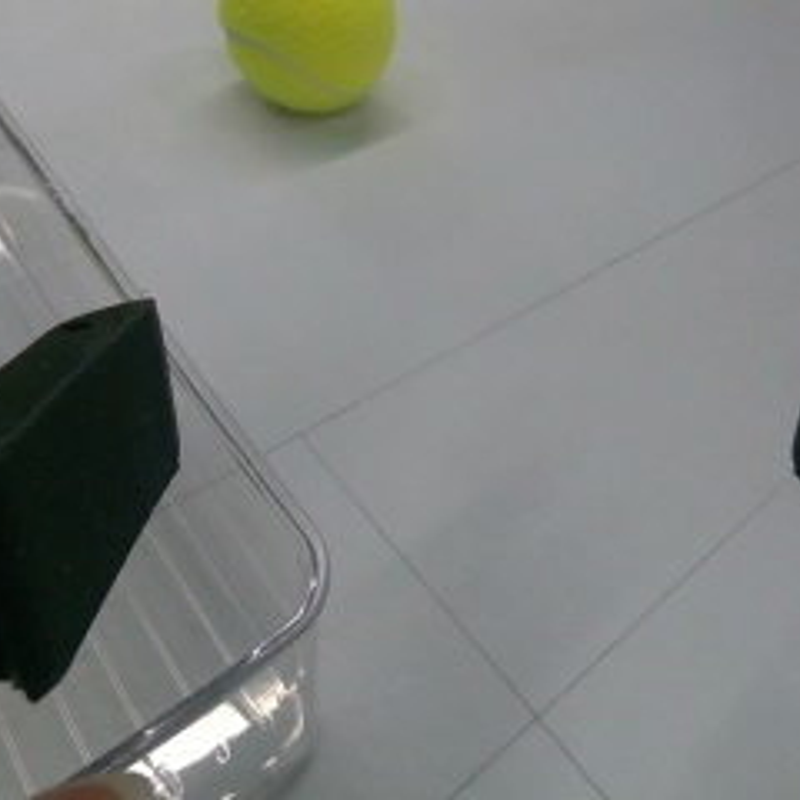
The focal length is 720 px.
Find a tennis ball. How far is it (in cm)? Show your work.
Location: (308, 45)
Edges: (231, 56), (388, 56)
Size in pixels = 388 - 231 = 157 px
Actual size ≈ 5.8 cm
Depth = focal length · actual size / size in pixels = 720 · 5.8 / 157 = 26.6 cm
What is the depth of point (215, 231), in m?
0.238
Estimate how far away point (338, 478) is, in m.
0.185
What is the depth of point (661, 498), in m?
0.195
